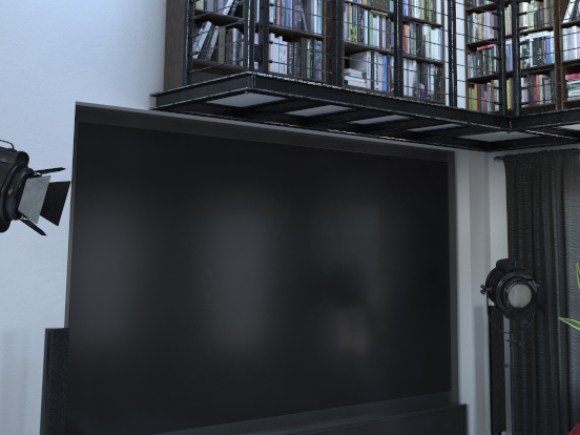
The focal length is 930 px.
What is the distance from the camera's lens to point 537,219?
6.98 metres

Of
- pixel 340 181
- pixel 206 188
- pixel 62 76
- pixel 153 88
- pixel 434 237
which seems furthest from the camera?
pixel 434 237

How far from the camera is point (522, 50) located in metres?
6.92

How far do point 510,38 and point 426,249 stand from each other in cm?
176

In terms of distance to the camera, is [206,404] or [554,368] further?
[554,368]

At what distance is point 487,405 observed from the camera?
7.36 meters

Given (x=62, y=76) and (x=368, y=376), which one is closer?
(x=62, y=76)

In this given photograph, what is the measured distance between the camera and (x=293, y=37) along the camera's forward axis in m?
5.98

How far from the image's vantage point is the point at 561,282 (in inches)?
267

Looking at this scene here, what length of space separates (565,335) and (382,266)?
1.41 m

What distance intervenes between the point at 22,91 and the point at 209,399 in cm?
218

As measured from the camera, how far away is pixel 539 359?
22.8ft

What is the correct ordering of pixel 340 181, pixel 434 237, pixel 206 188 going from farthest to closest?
pixel 434 237 → pixel 340 181 → pixel 206 188

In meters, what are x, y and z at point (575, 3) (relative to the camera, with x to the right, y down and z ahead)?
(2.09, -1.56, 6.59)

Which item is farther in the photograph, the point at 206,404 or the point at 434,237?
the point at 434,237

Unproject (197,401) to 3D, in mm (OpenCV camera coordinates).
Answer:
(-551, 1093, 5798)

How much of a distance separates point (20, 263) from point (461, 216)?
12.0 feet

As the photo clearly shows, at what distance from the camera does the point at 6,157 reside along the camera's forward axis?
4163 mm

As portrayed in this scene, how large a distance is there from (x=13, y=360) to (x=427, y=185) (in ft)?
11.4

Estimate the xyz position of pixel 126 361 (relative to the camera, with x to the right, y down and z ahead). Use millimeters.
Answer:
(-923, 810, 5498)

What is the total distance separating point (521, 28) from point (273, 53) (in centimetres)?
174

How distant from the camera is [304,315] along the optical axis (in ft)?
20.8

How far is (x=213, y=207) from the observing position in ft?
19.4
